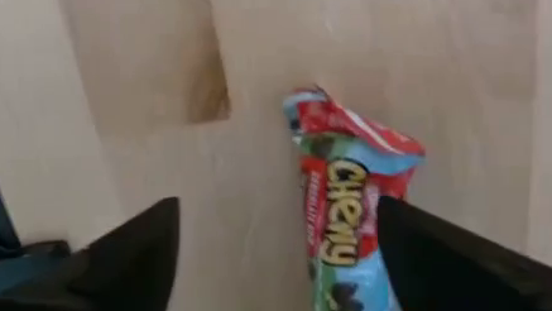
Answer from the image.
1. What horizontal-and-vertical displacement aligns the gripper with the red-and-light-blue wrapped granola bar at x=348, y=218?
right 0.021 m, down 0.006 m
2. In the direction the gripper is pointing, how far off is the red-and-light-blue wrapped granola bar at x=348, y=218?
around 0.006 m
